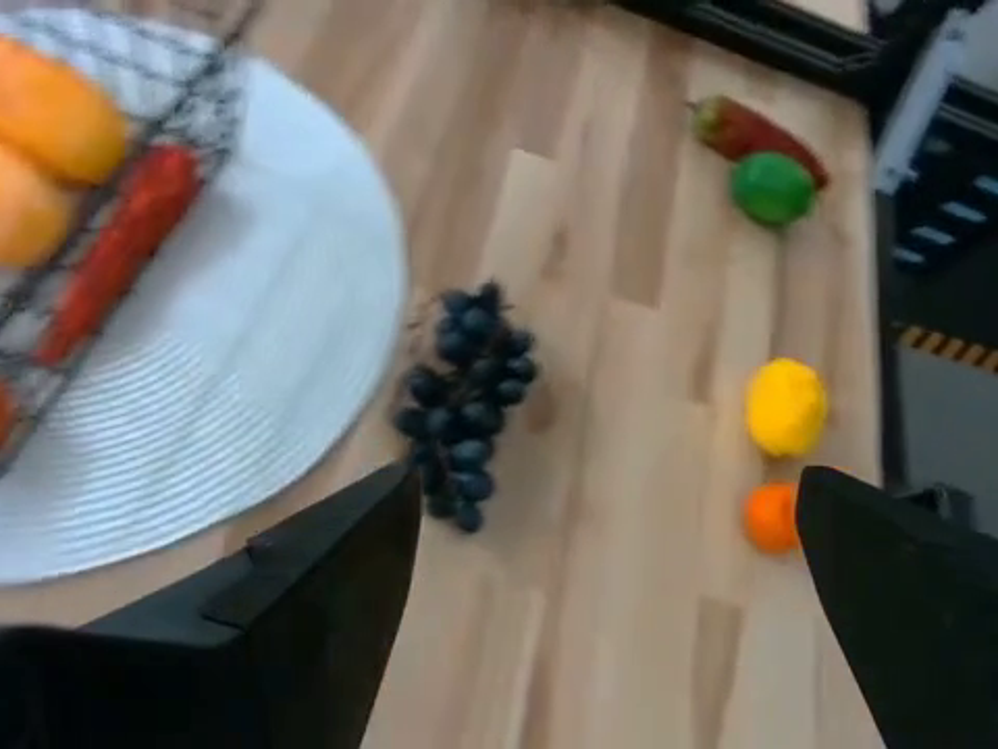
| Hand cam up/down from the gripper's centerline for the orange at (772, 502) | Down. |
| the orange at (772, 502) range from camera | 419 millimeters. |
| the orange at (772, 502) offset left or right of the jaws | Right: 120 millimeters. |
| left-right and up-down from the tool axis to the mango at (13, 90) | Left: 311 millimeters / up: 80 millimeters. |
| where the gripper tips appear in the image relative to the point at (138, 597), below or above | Above. |
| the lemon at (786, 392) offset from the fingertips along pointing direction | 315 millimeters. |
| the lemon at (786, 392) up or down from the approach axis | Down. |
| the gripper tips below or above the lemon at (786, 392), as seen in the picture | Below. |
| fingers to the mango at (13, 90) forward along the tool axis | 298 millimeters. |
